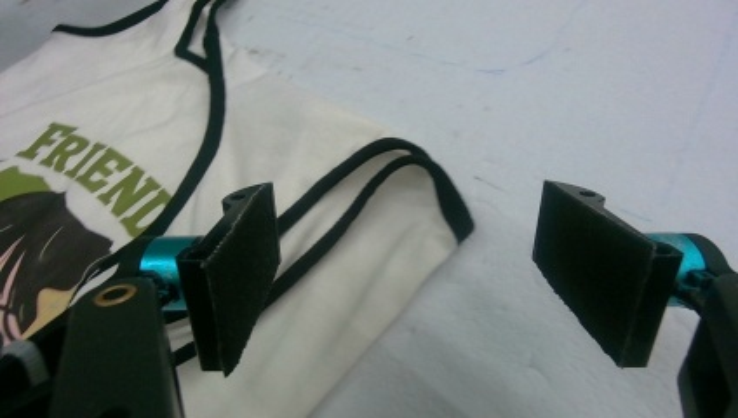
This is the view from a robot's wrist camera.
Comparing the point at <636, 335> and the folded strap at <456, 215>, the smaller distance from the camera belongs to the point at <636, 335>.
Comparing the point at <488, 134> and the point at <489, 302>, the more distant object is the point at <488, 134>.
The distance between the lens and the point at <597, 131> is 16.4 centimetres.
